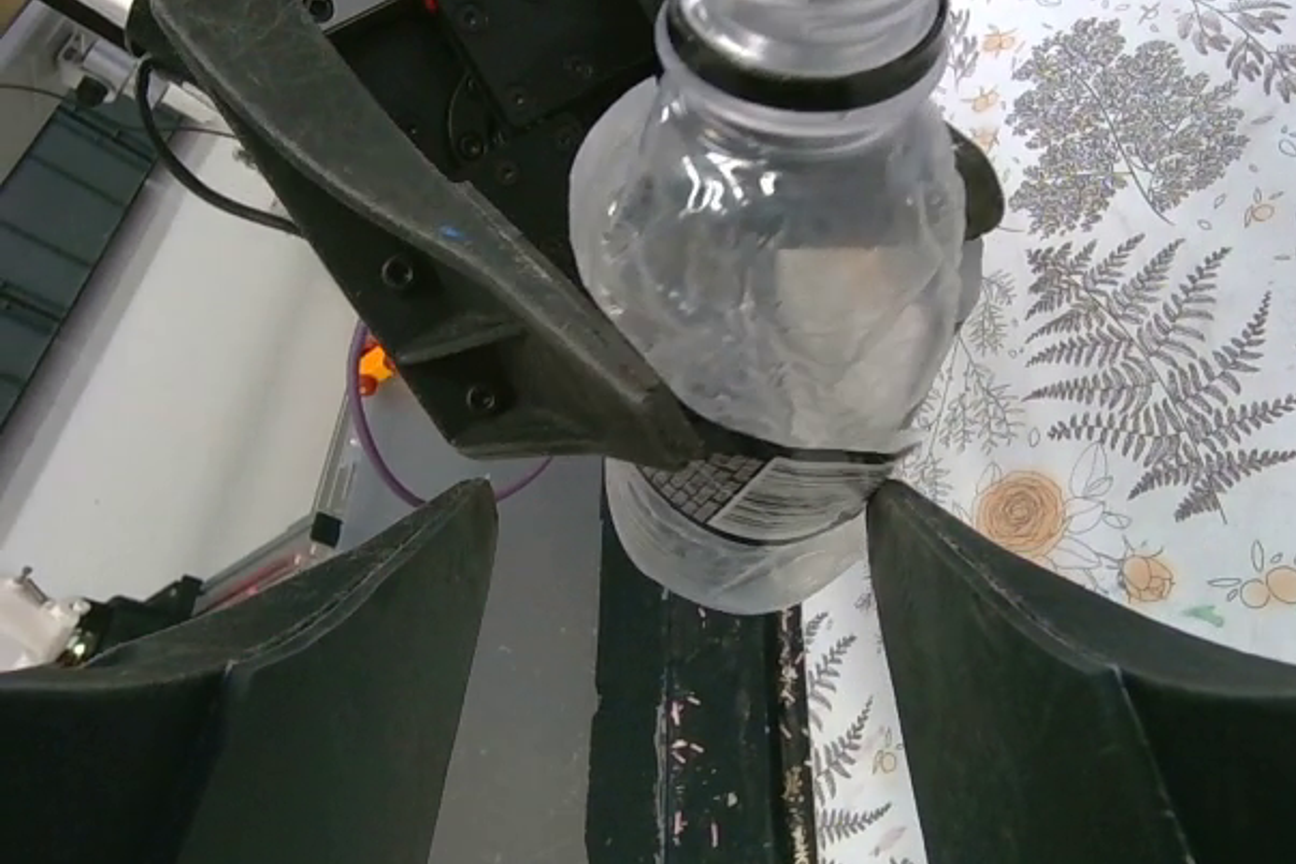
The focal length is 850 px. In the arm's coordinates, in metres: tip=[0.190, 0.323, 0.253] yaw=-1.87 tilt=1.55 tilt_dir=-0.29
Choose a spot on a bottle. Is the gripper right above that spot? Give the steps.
Bottle: pixel (766, 196)
Spot straight below the gripper: (680, 496)
Error right in the picture ≈ 0.052 m
Error up in the picture ≈ -0.001 m
Picture right, in the arm's axes = (cos(yaw), sin(yaw)) = (cos(-1.87), sin(-1.87)) = (-0.295, -0.956)
Picture up, in the arm's axes = (-sin(yaw), cos(yaw)) = (0.956, -0.295)
Move = error right × picture right + error up × picture up = 0.052 × (-0.295, -0.956) + (-0.001) × (0.956, -0.295) = (-0.016, -0.049) m
Target = tip + move = (0.190, 0.323) + (-0.016, -0.049) = (0.174, 0.274) m
Length of the move = √((-0.016)² + (-0.049)²) = 0.052 m
Lined up (within 0.02 m)? 0.052 ≥ 0.02, so no
